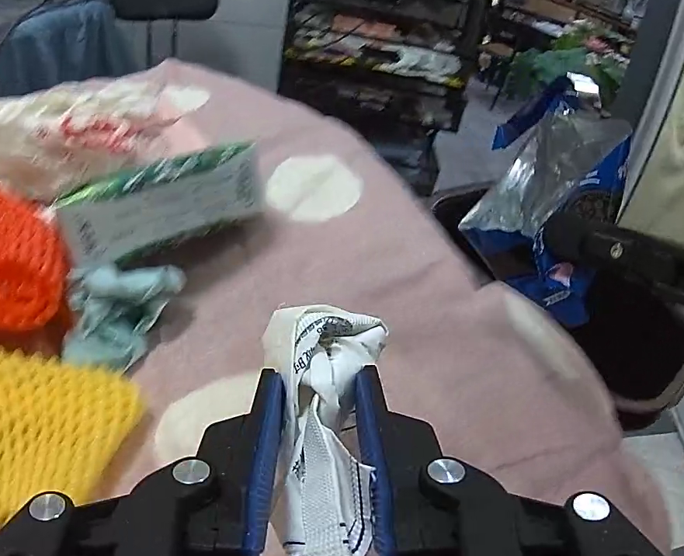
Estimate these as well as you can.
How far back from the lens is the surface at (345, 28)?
I'd estimate 75.7 cm.
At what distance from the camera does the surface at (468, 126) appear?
I'd say 286.1 cm.
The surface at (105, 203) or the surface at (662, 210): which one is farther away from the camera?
Looks like the surface at (662, 210).
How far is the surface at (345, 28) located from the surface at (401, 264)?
Around 64.5 cm.
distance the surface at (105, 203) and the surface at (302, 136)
Close to 19.0 cm.
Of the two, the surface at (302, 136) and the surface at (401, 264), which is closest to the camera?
Should be the surface at (401, 264).
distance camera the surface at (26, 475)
Depth: 13.9 cm.
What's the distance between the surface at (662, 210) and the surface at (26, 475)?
Around 203.4 cm, point to point.
